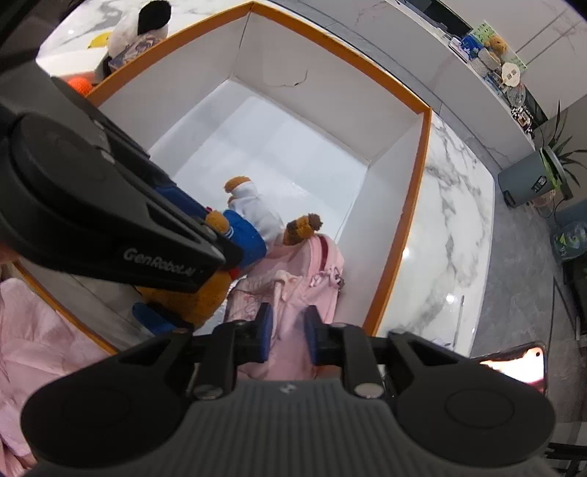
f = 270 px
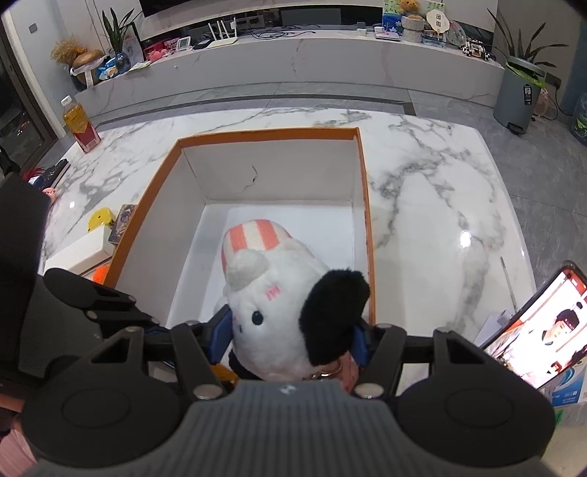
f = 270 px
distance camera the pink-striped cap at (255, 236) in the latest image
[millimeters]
137 mm.

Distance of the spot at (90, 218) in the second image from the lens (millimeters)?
424 mm.

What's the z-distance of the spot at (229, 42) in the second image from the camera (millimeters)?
1386 mm.

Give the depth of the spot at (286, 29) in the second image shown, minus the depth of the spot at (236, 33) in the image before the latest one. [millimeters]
1193 mm.

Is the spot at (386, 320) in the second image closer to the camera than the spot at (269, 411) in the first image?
No.

